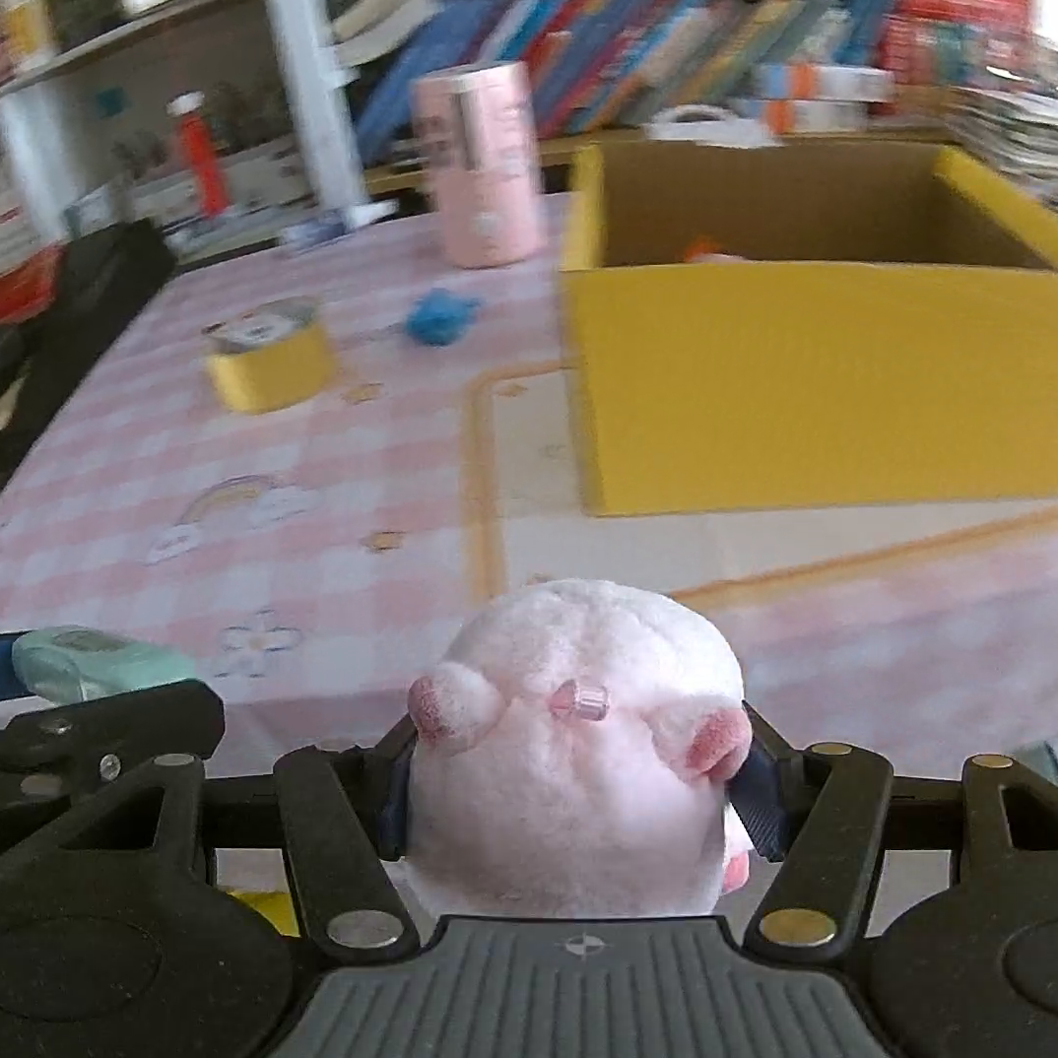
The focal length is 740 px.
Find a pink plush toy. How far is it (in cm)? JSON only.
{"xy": [582, 754], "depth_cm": 9.3}
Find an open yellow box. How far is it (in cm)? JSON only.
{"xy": [833, 389], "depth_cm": 27.3}
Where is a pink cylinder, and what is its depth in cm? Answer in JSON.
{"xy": [481, 177], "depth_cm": 50.7}
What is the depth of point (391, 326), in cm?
50.1
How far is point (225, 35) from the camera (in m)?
0.745
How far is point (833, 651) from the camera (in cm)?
27.9
